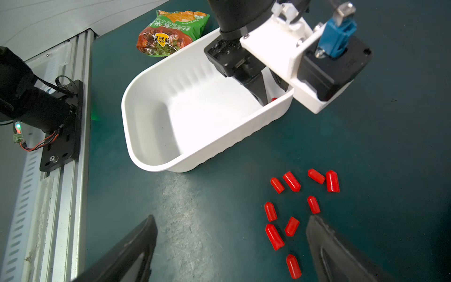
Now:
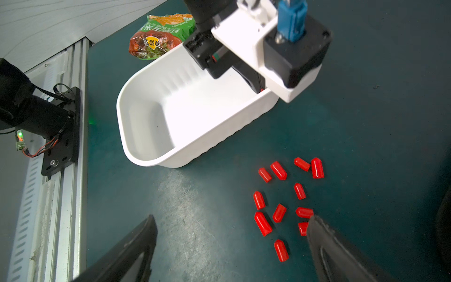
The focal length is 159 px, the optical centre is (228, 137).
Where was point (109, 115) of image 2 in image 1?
[113, 112]
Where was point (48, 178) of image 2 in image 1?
[46, 174]
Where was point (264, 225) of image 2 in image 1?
[276, 238]
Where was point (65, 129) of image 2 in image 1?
[67, 124]
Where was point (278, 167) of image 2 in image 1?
[291, 178]
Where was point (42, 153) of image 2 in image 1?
[41, 147]
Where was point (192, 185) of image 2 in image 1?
[200, 191]
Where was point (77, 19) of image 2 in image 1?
[82, 9]
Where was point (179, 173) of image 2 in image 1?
[186, 178]
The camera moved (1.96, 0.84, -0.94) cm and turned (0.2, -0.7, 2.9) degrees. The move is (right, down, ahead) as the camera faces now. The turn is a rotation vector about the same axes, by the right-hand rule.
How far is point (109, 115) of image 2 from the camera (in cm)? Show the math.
Match in image 1: (113, 112)
Lens distortion: small
Corrected for the turn = (113, 112) rotated by (-0.2, 0.7, -2.9) degrees = (115, 119)
Shift in x = 115 - 109 = 6 px, too small to triangulate
Depth: about 34.8 cm
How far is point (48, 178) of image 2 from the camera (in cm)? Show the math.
Match in image 1: (46, 174)
Lens distortion: small
Corrected for the turn = (46, 174) rotated by (-0.2, 0.7, -2.9) degrees = (52, 183)
Shift in y = 183 - 178 = 5 px, too small to triangulate
Depth: about 31.6 cm
